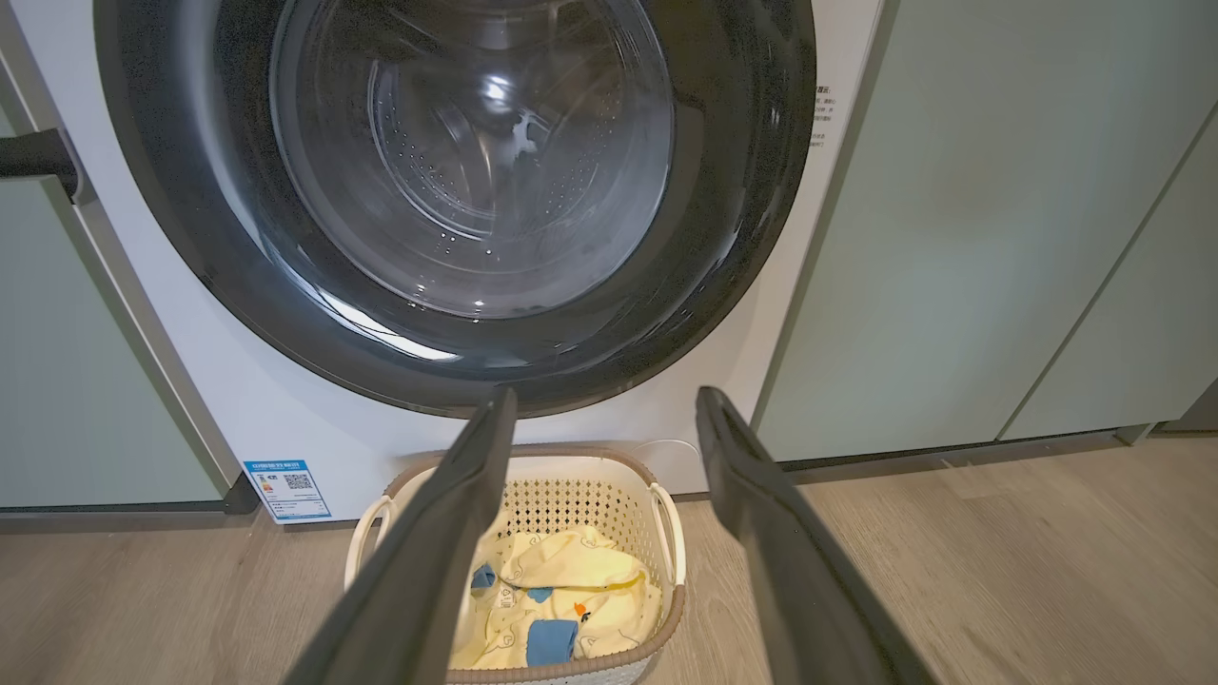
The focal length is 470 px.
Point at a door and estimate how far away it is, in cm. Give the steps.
Pixel: (752, 189)
Opposite edges: (152, 208), (790, 208)
Span in the image = 790 − 152 = 638 px
True span ≈ 45.9 cm
Depth = focal length × true span ÷ span in the image = 470 × 45.9 ÷ 638 = 33.8 cm
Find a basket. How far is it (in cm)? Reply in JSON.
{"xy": [543, 449], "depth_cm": 54.4}
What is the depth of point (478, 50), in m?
0.333
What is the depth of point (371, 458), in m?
0.525
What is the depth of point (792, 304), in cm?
47.8
